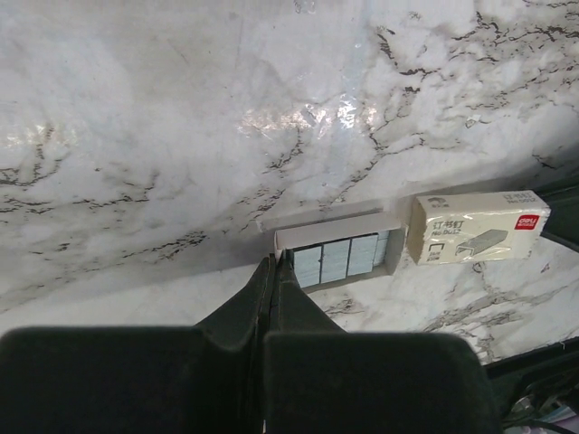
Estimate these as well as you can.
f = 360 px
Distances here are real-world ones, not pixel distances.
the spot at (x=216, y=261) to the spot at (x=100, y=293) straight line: 4.6 centimetres.
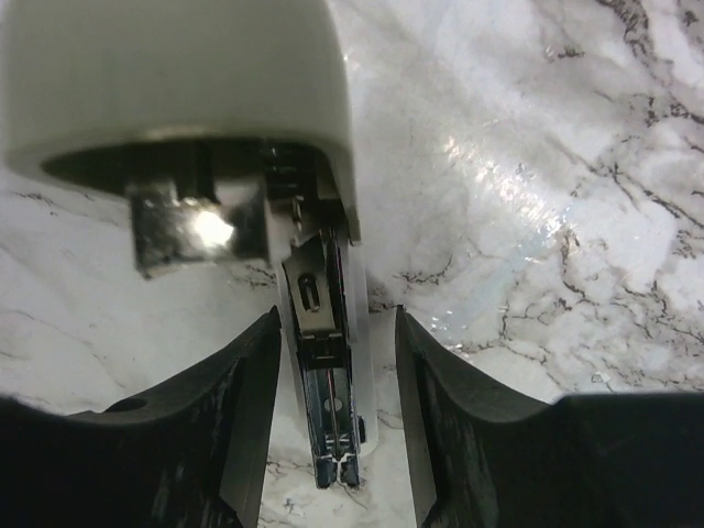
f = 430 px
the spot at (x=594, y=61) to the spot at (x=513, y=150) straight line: 3.5 centimetres.
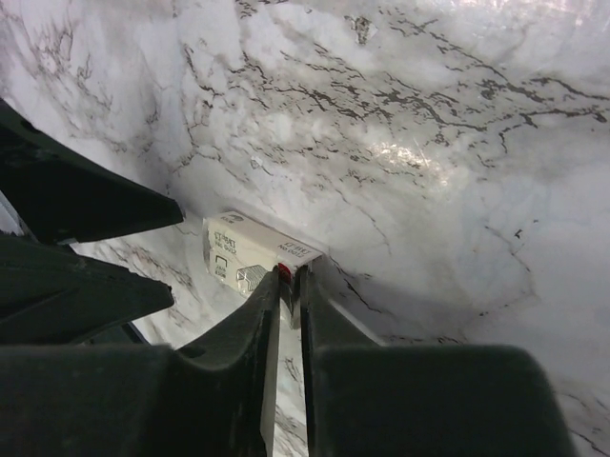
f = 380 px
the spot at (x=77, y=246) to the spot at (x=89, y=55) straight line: 21.2 centimetres.
